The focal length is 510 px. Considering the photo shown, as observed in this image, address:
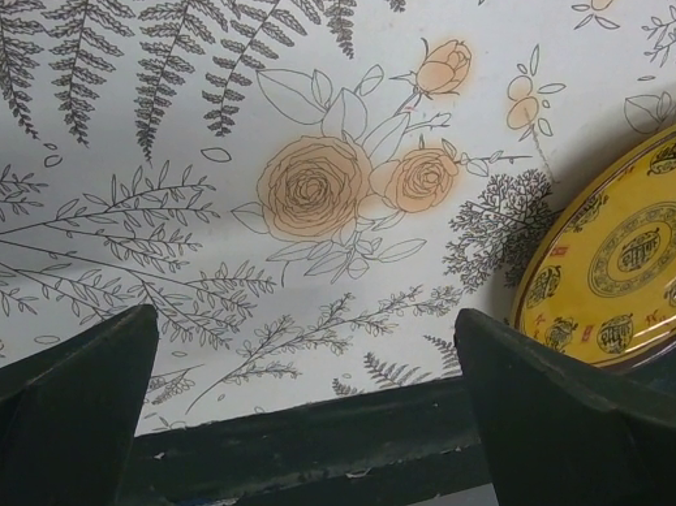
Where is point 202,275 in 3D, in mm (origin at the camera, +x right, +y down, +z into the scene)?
(-48, 8, 179)

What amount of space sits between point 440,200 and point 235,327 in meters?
0.093

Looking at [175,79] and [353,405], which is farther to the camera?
[353,405]

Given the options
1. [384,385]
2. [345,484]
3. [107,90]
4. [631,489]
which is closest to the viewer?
[631,489]

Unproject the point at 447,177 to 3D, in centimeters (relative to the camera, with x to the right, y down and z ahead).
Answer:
(4.0, -2.8, 19.1)

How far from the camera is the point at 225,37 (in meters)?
0.138

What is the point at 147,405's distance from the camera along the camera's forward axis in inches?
8.12

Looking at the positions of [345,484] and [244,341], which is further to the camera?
[345,484]

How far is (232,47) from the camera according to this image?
5.50 inches

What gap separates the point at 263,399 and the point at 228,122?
0.426 feet

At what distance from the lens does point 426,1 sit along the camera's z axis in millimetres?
151

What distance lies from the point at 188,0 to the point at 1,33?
0.046m

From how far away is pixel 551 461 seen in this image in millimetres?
94

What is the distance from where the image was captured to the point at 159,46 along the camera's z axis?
0.133m

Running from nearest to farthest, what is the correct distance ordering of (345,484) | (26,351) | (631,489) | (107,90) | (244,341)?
1. (631,489)
2. (107,90)
3. (26,351)
4. (244,341)
5. (345,484)

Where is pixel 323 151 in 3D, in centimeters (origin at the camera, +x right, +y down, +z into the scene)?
(-0.5, -3.3, 16.7)

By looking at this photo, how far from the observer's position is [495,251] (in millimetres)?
223

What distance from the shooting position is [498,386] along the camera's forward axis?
0.391 ft

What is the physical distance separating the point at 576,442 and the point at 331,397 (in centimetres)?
16.8

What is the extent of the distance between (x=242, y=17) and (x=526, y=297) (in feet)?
0.518

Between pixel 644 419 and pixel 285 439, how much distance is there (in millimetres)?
206

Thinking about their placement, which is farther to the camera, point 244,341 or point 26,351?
point 244,341

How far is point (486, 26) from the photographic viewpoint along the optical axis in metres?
0.162
